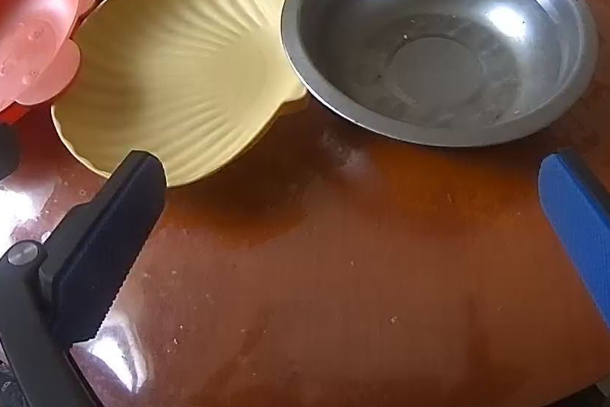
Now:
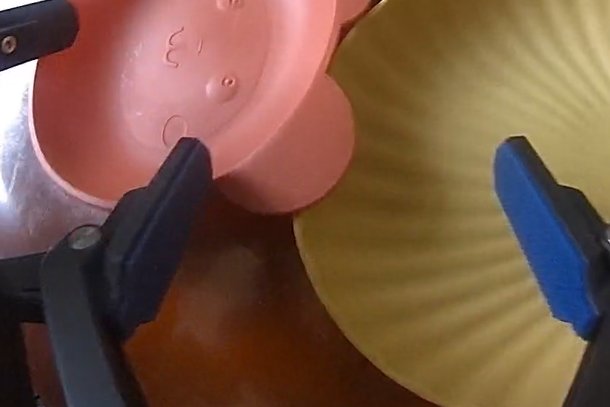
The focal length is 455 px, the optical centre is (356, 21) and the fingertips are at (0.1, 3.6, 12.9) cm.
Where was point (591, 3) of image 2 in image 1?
out of view
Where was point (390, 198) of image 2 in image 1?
[111, 104]
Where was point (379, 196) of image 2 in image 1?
[105, 104]
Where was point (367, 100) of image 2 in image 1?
[96, 56]
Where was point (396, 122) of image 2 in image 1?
[115, 68]
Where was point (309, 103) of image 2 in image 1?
[59, 54]
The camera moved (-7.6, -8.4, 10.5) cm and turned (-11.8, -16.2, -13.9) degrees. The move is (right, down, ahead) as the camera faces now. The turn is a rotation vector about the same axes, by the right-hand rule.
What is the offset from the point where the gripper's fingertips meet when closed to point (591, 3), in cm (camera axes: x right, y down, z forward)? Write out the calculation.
Match in image 1: out of view, so can't triangulate
Depth ~ 15.8 cm
Right of the camera ~ 9.1 cm
Down from the camera ~ -0.7 cm
Offset = (right, down, depth) - fingertips = (9.1, -0.7, 15.8) - (0.1, 3.6, 12.9) = (9.0, -4.3, 2.9) cm
Would closing now pinch that exact spot? no
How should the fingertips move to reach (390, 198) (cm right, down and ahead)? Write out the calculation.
Match in image 1: (111, 104)
Lens distortion: noticeable, but triangulation still works here
Without the rotation = (111, 104) rotated by (11.8, 16.2, 13.9) degrees = (258, -34)
Disparity in y = -34 - 198 = -232 px
Pixels from centre = -34 - 21 = -55 px
Depth = (focal length * move down - pixels from centre * move ahead) / disparity = (455 * (-8.4) - (-55) * 10.5) / (-232) = (-3822 - (-577.5)) / (-232) = -3244.5 / (-232) = 14.0 cm
Right of the camera ~ 1.1 cm
Down from the camera ~ 5.7 cm
Offset = (right, down, depth) - fingertips = (1.1, 5.7, 14.0) - (0.1, 3.6, 12.9) = (1.0, 2.1, 1.1) cm
Would closing now pinch that exact spot? no
